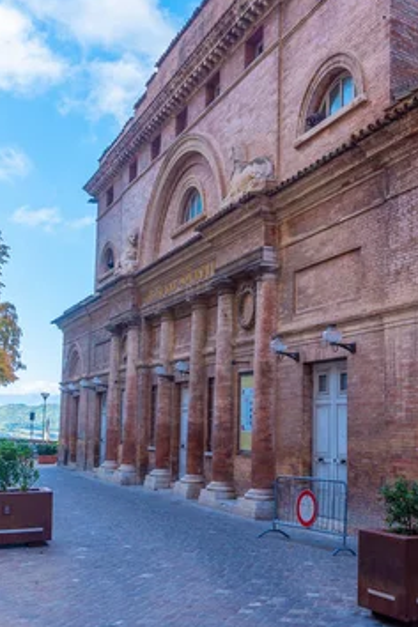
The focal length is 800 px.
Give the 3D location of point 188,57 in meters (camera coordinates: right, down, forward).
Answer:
(-0.58, -7.22, 22.21)

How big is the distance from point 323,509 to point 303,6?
10251 mm

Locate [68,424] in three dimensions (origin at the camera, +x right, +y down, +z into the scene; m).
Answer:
(-6.05, 4.74, 35.46)

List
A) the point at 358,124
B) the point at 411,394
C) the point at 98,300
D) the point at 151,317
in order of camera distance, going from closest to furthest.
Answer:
the point at 411,394 < the point at 358,124 < the point at 151,317 < the point at 98,300

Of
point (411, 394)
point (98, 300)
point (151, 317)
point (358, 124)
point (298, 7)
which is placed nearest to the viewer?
point (411, 394)

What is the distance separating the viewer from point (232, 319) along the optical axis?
1836 cm

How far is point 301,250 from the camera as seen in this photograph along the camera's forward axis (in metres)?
15.6

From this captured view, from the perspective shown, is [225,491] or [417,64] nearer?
[417,64]

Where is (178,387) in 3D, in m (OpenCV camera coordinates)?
(-0.87, 2.08, 23.17)

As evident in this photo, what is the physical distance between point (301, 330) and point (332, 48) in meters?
5.54

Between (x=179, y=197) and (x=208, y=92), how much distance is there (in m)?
3.46

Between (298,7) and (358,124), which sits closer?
(358,124)

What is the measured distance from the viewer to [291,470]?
15690 millimetres

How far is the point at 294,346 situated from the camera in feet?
51.6

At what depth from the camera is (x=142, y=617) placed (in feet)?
25.0

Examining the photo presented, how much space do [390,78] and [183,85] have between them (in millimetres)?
10607

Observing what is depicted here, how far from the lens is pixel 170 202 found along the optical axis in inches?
975

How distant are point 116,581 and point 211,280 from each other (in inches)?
403

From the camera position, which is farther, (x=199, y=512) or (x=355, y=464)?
(x=199, y=512)

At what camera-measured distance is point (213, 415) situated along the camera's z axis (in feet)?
62.2

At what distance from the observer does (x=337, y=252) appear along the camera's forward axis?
14.3 metres

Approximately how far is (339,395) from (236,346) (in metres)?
3.99

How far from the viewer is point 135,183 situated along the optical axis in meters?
27.9
